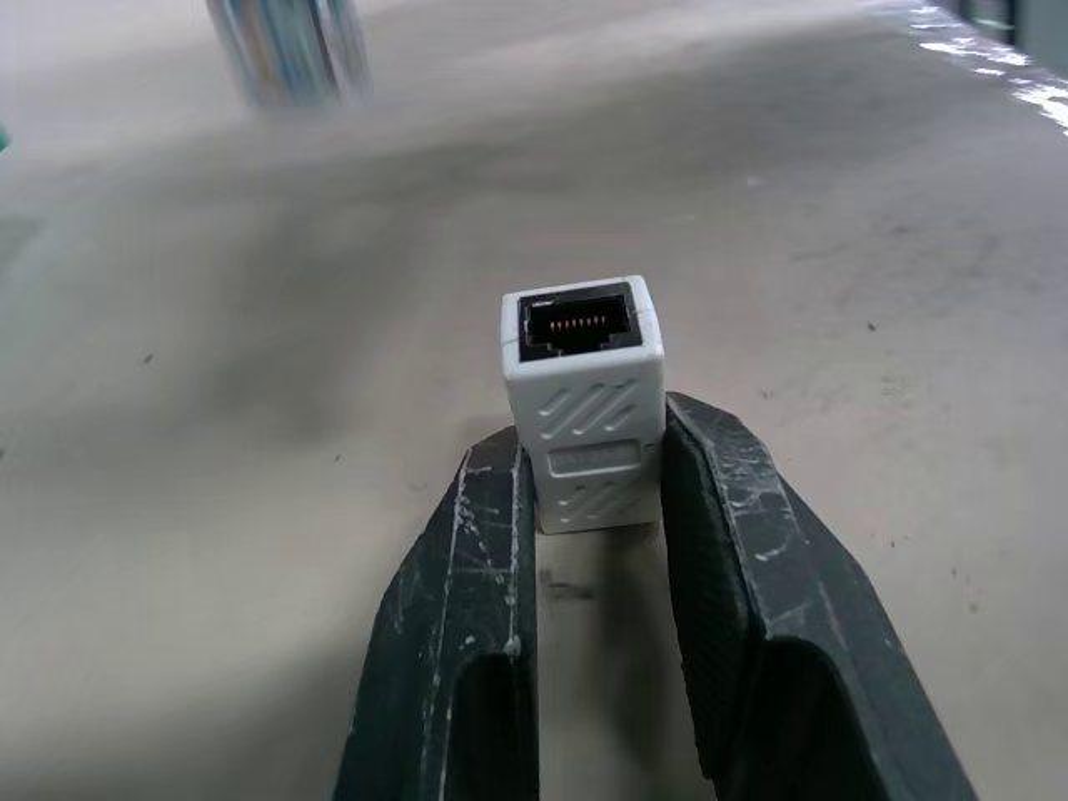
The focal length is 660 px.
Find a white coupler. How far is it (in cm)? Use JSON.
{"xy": [583, 392], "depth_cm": 8.4}
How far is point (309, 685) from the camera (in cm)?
8.8
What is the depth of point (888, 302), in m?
0.128
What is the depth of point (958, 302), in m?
0.126
